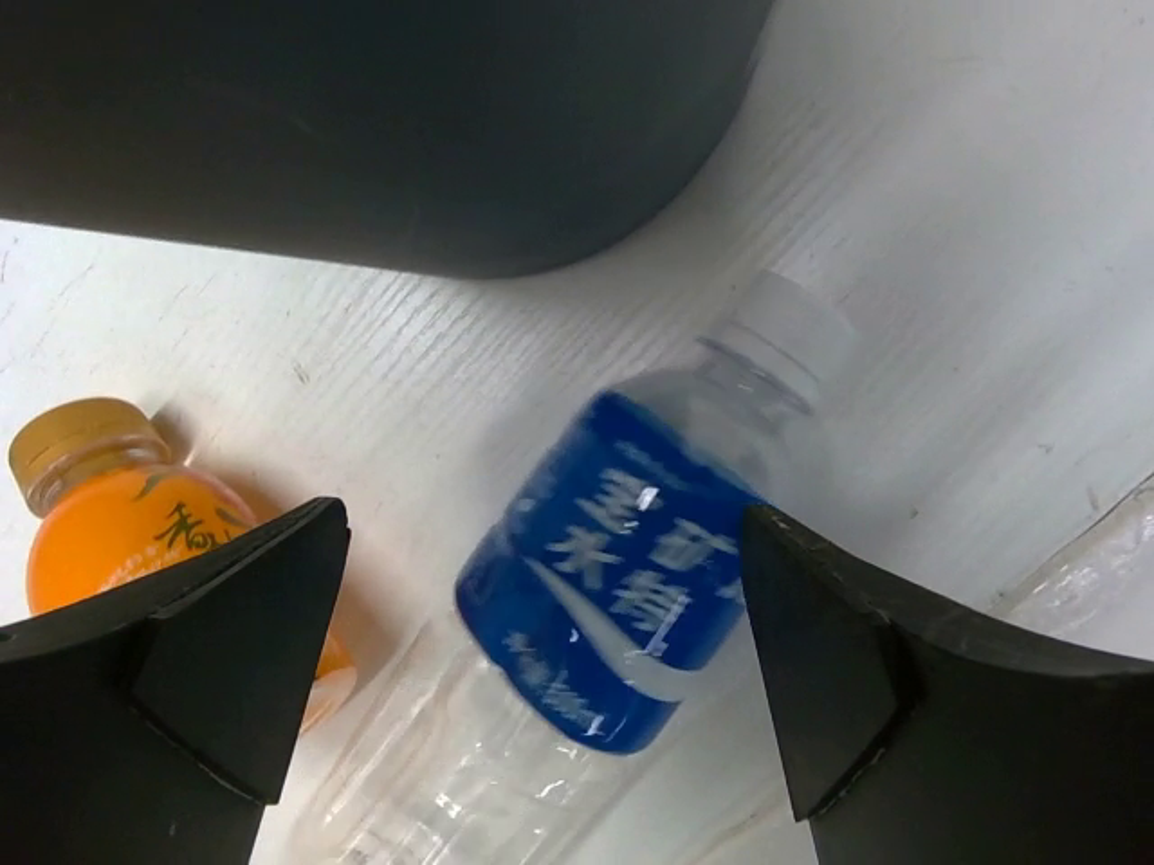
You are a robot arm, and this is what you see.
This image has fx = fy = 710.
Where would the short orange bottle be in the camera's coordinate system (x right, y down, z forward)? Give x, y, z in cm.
-11.6, 2.0, 18.7

